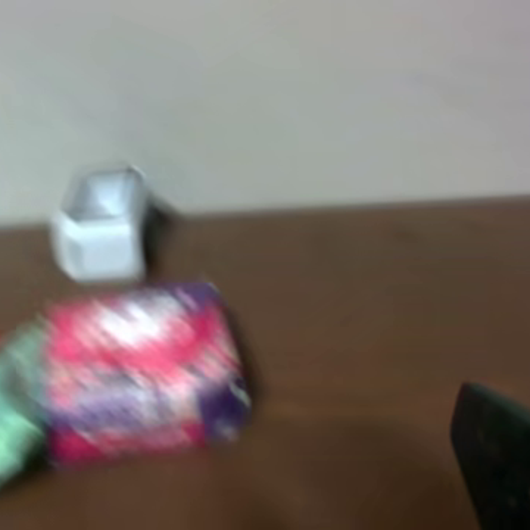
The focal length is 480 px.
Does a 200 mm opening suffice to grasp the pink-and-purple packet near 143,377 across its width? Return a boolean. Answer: True
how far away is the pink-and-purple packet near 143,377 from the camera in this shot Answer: Roughly 11.6 in.
